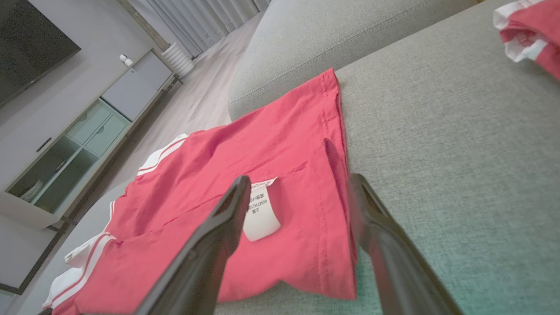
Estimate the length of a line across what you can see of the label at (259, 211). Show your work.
Physical size ≈ 3.7 cm
Edge pixels: (257, 183), (262, 237)
Size in pixels = √((262 - 257)² + (237 - 183)²) = 54 px
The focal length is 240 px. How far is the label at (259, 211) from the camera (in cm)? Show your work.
Distance from the camera = focal length × physical size / size in pixels = 240 × 3.7 / 54 = 16.4 cm
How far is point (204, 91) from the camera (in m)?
2.152
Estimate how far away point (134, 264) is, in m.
0.227
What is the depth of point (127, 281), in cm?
21.9
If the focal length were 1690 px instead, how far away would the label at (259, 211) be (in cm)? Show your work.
Distance from the camera = focal length × physical size / size in pixels = 1690 × 3.7 / 54 = 115.8 cm
